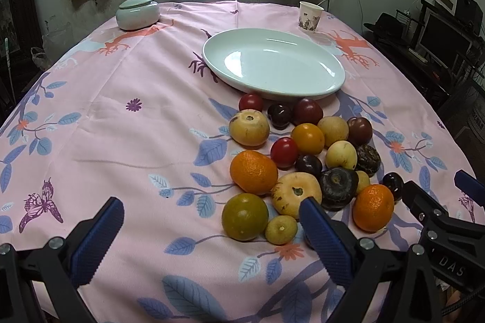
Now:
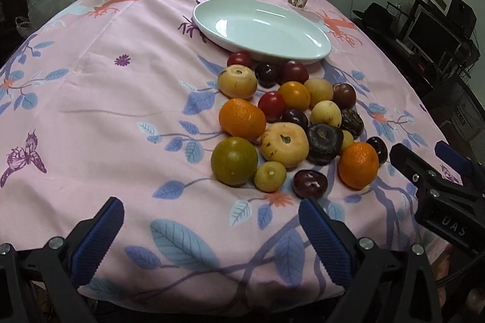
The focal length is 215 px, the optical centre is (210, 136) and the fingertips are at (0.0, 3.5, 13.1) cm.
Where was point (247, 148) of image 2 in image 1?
[256, 206]
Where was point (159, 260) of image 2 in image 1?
[171, 311]
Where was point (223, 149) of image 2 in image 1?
[232, 208]
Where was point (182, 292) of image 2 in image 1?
out of view
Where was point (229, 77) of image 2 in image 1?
[240, 125]
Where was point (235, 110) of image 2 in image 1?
[245, 166]
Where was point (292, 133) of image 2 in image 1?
[304, 184]
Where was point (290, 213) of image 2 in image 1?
[300, 266]
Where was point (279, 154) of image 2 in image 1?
[291, 208]
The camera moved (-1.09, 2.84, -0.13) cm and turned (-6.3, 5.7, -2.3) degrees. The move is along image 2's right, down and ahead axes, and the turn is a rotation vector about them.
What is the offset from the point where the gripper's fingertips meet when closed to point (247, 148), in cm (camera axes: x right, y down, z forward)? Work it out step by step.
Same point in image 1: (256, 206)
Lens distortion: too large to triangulate
Depth by eye ~ 16.8 cm
Right of the camera = (x - centre x) * depth / focal length = (247 - 210) * 16.8 / 215 = 2.9 cm
Down from the camera = (y - centre y) * depth / focal length = (148 - 136) * 16.8 / 215 = 0.9 cm
Offset = (right, down, depth) - fingertips = (2.9, 0.9, 16.8) - (0.0, 3.5, 13.1) = (2.9, -2.6, 3.7) cm
Between the fingers? no
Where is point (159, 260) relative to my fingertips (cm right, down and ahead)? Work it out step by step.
Same point in image 1: (171, 311)
Lens distortion: too large to triangulate
Depth by eye ~ 12.6 cm
Right of the camera ~ -3.5 cm
Down from the camera ~ 8.4 cm
Offset = (right, down, depth) - fingertips = (-3.5, 8.4, 12.6) - (0.0, 3.5, 13.1) = (-3.5, 4.9, -0.5) cm
Between the fingers? no
